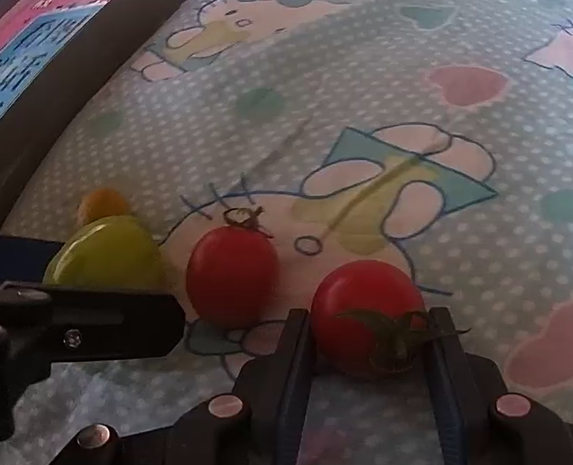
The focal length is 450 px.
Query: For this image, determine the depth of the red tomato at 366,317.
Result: roughly 10.1 centimetres
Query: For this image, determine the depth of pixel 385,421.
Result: roughly 10.5 centimetres
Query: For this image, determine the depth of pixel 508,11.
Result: roughly 19.4 centimetres
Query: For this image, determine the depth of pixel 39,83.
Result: roughly 19.5 centimetres
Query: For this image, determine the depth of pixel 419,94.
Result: roughly 17.1 centimetres
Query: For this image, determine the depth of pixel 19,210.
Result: roughly 19.1 centimetres
